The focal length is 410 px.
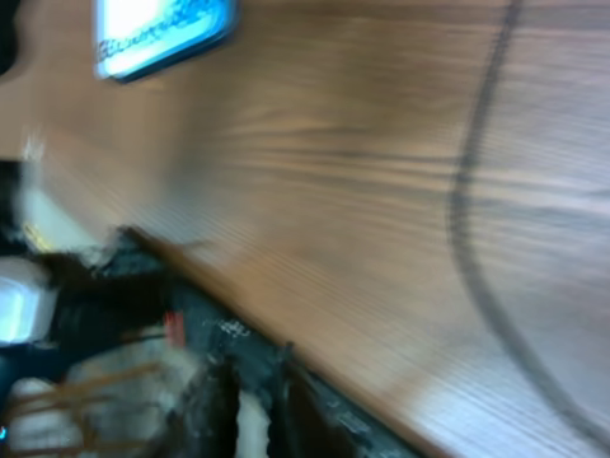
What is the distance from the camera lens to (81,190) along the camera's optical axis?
66.9 cm

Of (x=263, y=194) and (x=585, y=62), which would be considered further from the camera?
(x=263, y=194)

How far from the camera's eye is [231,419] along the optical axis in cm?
6.7

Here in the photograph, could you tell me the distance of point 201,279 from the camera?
46.6 centimetres

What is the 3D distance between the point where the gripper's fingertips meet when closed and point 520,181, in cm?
23.2

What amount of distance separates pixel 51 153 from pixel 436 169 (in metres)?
0.75

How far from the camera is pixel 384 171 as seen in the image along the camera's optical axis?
321 millimetres

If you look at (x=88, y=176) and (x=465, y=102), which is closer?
(x=465, y=102)

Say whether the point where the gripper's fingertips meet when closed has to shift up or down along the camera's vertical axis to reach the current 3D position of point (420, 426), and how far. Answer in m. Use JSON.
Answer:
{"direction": "down", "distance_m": 0.109}

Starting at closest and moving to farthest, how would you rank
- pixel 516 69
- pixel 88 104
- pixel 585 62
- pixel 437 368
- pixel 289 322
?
pixel 585 62 → pixel 516 69 → pixel 437 368 → pixel 289 322 → pixel 88 104

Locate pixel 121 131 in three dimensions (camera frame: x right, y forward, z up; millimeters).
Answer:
(-268, 575, 142)

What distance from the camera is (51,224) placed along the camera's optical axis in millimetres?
765

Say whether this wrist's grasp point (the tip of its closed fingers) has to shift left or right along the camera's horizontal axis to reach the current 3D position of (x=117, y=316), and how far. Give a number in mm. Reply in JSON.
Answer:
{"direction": "left", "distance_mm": 173}

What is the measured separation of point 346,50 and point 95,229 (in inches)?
19.69

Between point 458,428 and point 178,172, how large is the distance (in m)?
0.38

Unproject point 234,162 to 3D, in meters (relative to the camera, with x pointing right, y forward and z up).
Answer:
(-0.074, 0.425, 0.070)

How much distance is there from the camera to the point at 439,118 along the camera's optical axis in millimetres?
295

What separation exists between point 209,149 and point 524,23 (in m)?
0.31

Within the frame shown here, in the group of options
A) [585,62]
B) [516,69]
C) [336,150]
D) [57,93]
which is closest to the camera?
[585,62]

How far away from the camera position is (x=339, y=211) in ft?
1.14

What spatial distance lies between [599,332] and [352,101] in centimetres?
22.2

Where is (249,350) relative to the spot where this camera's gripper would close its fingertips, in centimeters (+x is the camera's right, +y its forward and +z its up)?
(-4.4, 30.3, -8.3)

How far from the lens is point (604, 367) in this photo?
245 mm

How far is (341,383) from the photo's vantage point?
35.1cm

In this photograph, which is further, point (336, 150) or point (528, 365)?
point (336, 150)

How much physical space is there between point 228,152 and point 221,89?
69 millimetres

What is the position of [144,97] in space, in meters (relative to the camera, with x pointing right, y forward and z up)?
(-0.217, 0.534, 0.178)
